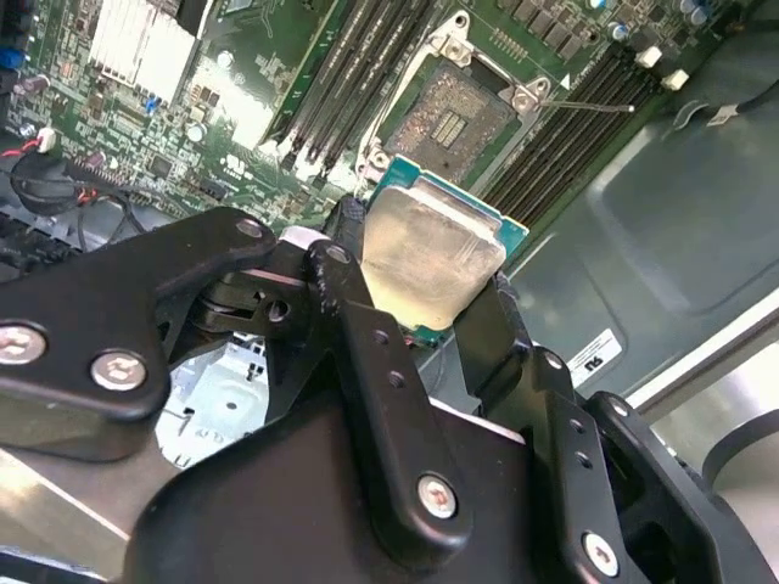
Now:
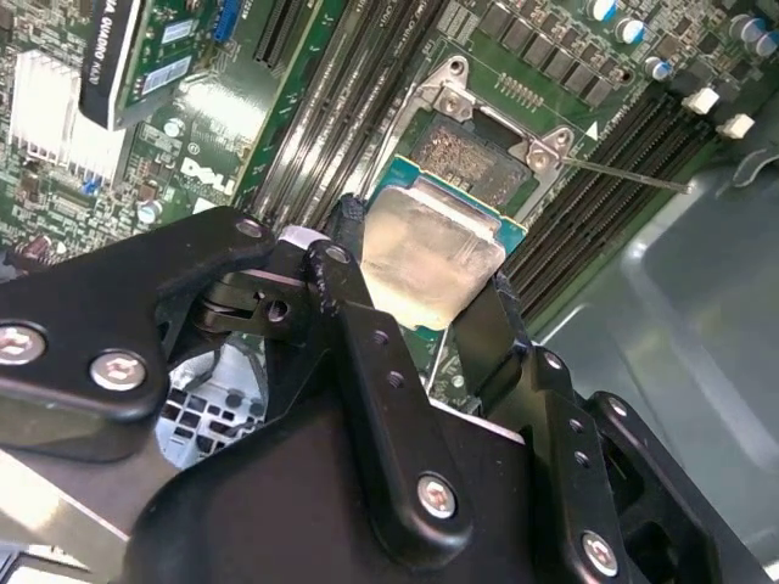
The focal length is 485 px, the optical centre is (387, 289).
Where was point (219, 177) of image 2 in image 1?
[259, 104]
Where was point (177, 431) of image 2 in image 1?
hidden
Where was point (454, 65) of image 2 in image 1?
[458, 19]
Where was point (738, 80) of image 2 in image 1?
[679, 46]
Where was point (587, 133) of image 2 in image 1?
[561, 83]
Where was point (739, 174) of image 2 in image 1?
[677, 120]
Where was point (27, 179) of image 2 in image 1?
[94, 98]
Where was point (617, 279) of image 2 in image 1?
[584, 211]
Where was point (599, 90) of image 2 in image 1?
[571, 46]
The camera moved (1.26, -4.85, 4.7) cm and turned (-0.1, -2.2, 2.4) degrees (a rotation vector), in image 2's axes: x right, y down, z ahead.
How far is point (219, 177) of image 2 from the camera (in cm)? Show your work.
Same point in image 1: (259, 104)
Lens distortion: small
Without the rotation = (259, 104) rotated by (0.1, 2.2, -2.4) degrees = (271, 110)
Disparity in y = 110 - 177 = -67 px
Pixels from centre = 110 - 289 = -179 px
Depth = (focal length × move down - pixels from centre × move ahead) / disparity = (485 × (-4.85) - (-179) × 4.7) / (-67) = (-2352.25 - (-841.3)) / (-67) = -1510.95 / (-67) = 22.6 cm
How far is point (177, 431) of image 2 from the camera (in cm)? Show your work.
Same point in image 1: hidden, so can't triangulate
Estimated depth ≈ 29.3 cm
